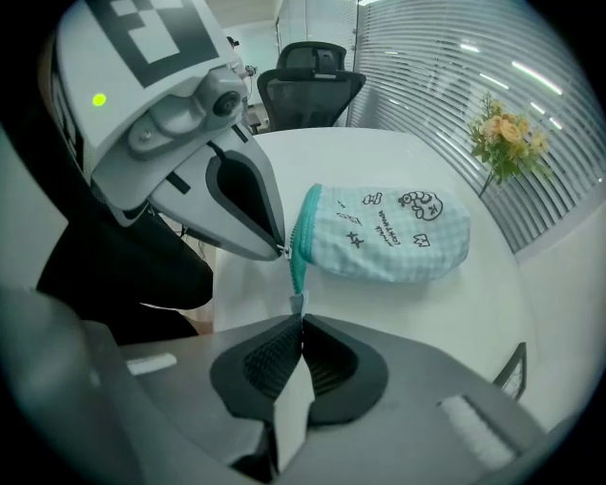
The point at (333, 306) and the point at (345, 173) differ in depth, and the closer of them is the point at (333, 306).
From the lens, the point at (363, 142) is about 32.4 centimeters away.
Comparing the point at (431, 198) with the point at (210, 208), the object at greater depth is the point at (431, 198).
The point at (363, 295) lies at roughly 14.9 centimeters from the camera.
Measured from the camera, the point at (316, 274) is 16.2 centimeters away.
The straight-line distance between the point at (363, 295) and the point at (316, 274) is 5.8 centimeters.
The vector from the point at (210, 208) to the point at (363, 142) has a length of 40.7 centimeters.
